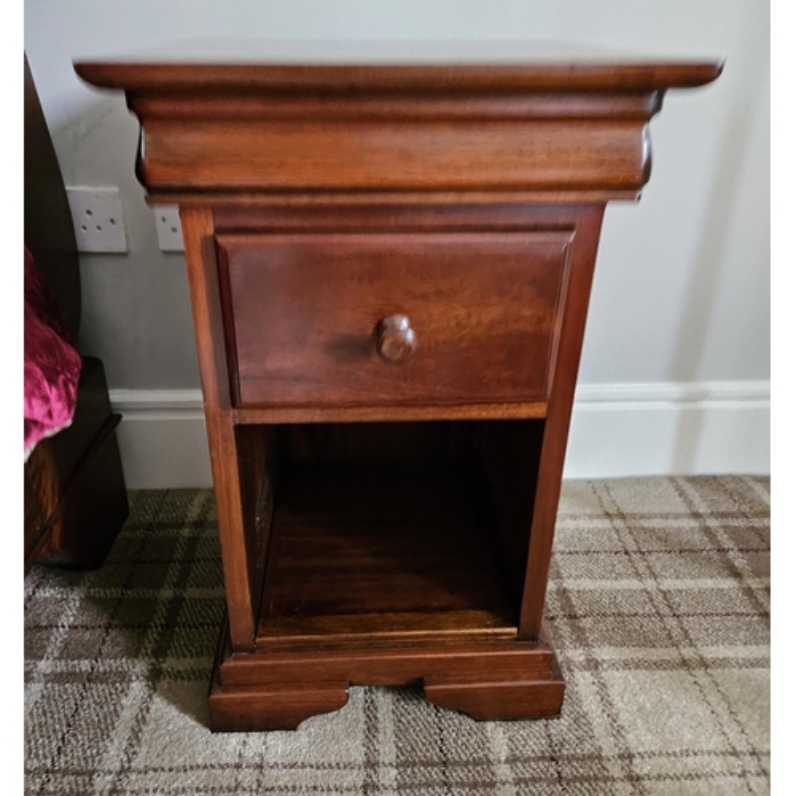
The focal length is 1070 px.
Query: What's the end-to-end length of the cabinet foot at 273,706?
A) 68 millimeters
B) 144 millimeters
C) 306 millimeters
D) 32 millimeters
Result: B) 144 millimeters
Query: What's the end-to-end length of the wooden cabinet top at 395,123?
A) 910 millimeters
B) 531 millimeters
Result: B) 531 millimeters
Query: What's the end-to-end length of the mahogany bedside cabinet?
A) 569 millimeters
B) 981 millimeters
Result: A) 569 millimeters
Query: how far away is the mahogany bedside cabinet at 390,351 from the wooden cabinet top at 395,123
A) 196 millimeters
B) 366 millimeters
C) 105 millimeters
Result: A) 196 millimeters
